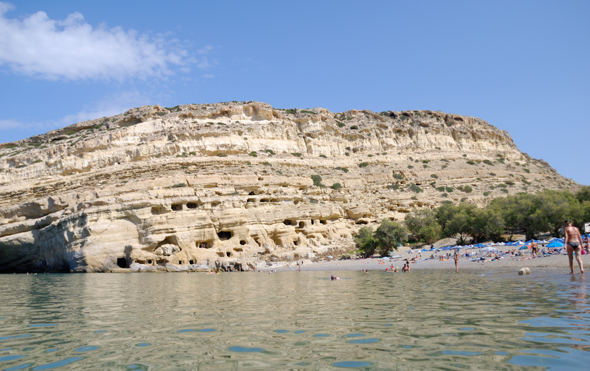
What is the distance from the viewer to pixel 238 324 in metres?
7.09

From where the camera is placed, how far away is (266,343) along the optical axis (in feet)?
17.9

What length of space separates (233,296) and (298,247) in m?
24.3

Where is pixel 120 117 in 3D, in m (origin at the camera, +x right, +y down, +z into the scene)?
(-23.12, -9.00, 53.81)

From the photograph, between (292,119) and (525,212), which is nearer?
(525,212)

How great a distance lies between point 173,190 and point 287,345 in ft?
106

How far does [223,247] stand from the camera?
34.5 meters

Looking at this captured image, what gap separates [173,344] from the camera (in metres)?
5.59

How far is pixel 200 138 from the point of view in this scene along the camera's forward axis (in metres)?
46.7

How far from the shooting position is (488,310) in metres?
7.38

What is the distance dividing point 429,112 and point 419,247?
3427 cm

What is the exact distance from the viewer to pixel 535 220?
32.1 metres

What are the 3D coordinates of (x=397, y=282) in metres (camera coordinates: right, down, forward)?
(3.91, 3.69, 15.49)

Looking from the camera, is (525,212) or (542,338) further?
(525,212)

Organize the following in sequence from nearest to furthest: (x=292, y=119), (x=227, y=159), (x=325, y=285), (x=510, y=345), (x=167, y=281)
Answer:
(x=510, y=345) < (x=325, y=285) < (x=167, y=281) < (x=227, y=159) < (x=292, y=119)

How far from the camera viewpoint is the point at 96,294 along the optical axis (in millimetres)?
13938

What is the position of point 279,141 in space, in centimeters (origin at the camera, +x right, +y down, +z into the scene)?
(-187, -544, 5056)

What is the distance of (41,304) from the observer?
11.1 m

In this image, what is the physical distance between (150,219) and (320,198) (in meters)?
17.2

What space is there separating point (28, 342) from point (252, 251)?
95.0ft

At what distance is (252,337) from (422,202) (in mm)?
42184

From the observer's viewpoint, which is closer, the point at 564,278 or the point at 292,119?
the point at 564,278

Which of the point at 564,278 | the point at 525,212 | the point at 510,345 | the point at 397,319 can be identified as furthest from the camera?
the point at 525,212
